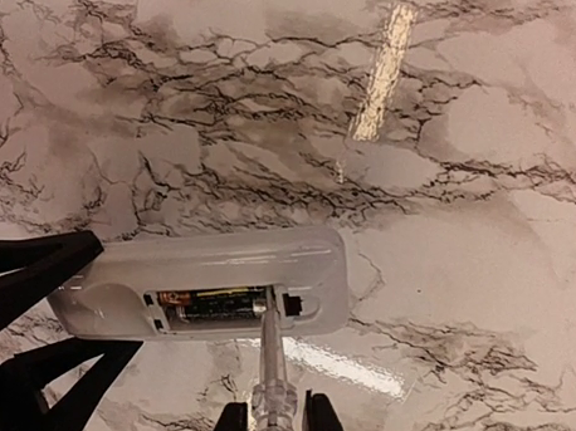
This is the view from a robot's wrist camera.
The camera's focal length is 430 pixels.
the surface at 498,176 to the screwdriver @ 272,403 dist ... 193 mm
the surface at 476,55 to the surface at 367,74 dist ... 66 mm
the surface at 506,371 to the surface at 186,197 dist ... 232 mm
